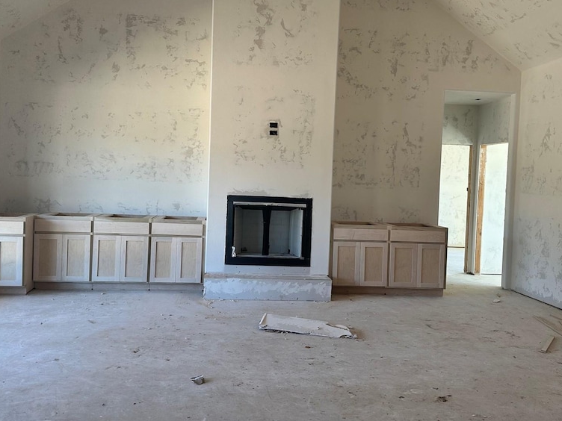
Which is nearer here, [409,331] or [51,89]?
[409,331]

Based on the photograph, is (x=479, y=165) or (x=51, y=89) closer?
(x=51, y=89)

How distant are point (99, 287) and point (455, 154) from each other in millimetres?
7959

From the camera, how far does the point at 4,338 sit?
12.7 feet

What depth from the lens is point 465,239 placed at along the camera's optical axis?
7.49 m

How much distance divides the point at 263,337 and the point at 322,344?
52cm

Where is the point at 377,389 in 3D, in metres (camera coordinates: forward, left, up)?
(3.21, -0.65, -1.19)

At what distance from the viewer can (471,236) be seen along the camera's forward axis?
7.40 meters

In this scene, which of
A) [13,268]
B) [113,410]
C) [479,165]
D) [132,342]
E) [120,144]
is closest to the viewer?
[113,410]

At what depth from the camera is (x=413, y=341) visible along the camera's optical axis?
4.20m

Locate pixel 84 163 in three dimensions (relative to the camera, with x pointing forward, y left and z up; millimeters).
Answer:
(5994, 2498, 605)

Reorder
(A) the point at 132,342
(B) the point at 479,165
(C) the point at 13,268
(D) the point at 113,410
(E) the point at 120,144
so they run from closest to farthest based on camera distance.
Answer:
1. (D) the point at 113,410
2. (A) the point at 132,342
3. (C) the point at 13,268
4. (E) the point at 120,144
5. (B) the point at 479,165

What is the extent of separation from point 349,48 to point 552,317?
4.03 metres

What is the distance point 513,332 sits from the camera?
15.0ft

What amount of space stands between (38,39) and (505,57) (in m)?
6.01

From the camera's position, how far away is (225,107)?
5.42m

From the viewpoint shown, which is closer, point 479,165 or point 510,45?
point 510,45

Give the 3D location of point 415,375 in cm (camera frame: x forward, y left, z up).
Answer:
(346, -97, -119)

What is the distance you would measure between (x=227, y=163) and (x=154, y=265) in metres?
1.46

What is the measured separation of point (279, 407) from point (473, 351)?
1964 millimetres

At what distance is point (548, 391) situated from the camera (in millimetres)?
3277

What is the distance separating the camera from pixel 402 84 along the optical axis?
6.37 m

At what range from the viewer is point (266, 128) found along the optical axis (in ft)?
17.9
